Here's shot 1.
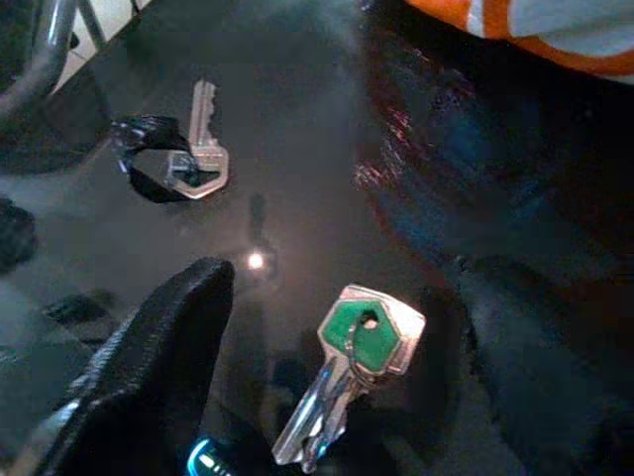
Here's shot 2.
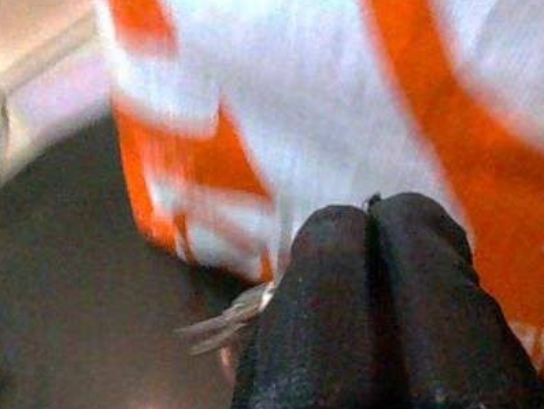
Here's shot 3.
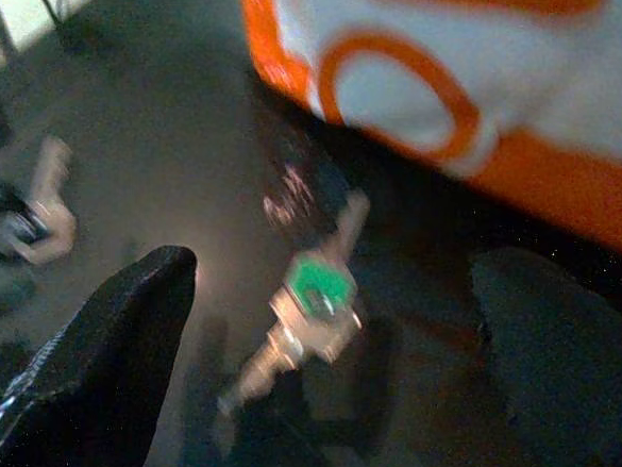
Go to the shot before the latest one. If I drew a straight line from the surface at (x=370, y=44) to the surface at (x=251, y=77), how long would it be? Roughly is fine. 46 mm
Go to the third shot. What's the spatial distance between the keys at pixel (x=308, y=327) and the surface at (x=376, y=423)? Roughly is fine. 37 mm
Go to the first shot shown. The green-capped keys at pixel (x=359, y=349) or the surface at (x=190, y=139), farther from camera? the surface at (x=190, y=139)
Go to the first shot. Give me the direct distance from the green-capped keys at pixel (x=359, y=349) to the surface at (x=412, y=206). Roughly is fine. 53 mm
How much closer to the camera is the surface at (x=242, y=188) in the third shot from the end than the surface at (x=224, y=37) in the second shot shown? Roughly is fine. 23 mm
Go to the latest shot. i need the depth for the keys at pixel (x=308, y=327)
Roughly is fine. 147 mm
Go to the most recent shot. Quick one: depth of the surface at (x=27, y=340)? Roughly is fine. 140 mm
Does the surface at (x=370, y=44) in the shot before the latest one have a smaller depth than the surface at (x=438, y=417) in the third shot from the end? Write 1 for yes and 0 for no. 0
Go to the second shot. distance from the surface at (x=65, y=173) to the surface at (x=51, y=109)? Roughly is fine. 57 mm
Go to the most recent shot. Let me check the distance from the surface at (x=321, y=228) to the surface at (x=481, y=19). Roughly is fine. 87 mm
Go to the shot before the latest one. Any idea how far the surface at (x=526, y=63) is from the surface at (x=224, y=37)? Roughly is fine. 89 mm
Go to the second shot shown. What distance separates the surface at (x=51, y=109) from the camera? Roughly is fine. 381 mm
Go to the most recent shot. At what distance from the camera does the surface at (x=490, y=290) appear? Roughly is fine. 94 mm
